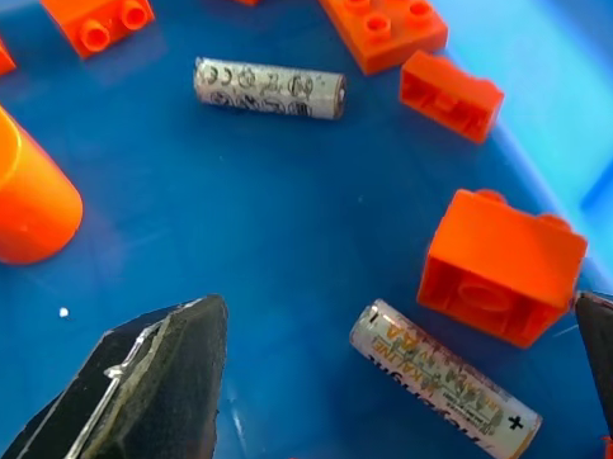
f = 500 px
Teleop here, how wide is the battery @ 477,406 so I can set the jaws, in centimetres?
1.3 centimetres
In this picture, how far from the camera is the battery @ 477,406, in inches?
4.3 inches
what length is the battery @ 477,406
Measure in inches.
1.8 inches
